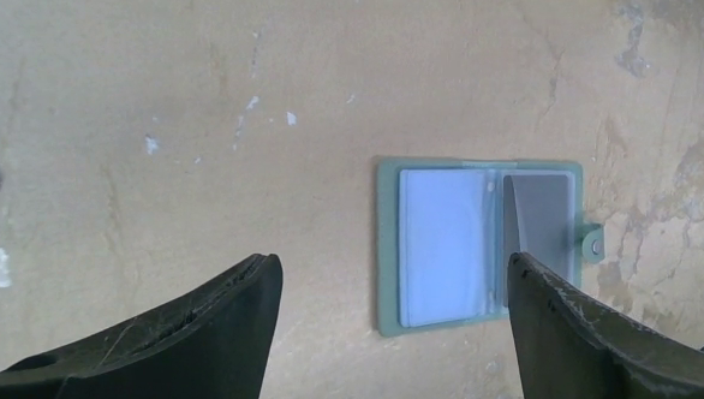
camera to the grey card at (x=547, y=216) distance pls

33.4 centimeters

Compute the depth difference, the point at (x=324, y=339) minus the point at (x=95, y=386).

23.2 centimeters

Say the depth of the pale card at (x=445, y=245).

31.5 centimeters

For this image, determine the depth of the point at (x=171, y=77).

27.0 centimeters

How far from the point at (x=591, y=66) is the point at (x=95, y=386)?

37.8 centimeters

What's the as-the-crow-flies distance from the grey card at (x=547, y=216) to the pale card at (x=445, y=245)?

7.8 centimeters

